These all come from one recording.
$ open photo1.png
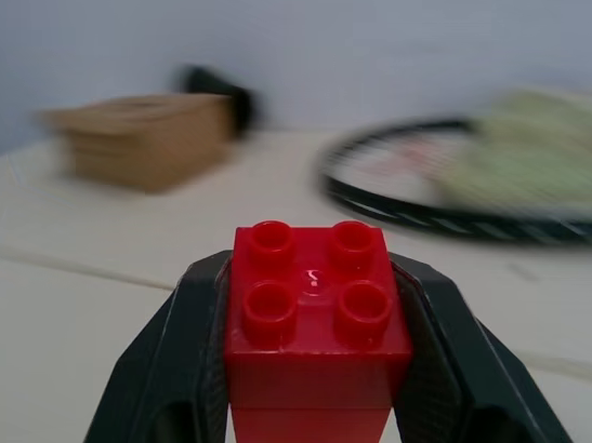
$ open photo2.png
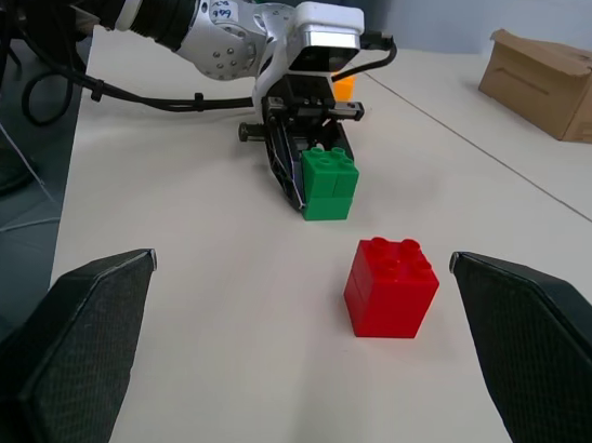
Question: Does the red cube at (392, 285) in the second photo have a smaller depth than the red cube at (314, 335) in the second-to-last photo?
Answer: no

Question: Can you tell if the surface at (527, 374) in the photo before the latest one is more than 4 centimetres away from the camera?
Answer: yes

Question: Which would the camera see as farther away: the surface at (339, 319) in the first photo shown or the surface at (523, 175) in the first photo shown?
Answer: surface at (523, 175) in the first photo shown

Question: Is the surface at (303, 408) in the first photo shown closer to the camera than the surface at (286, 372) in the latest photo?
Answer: yes

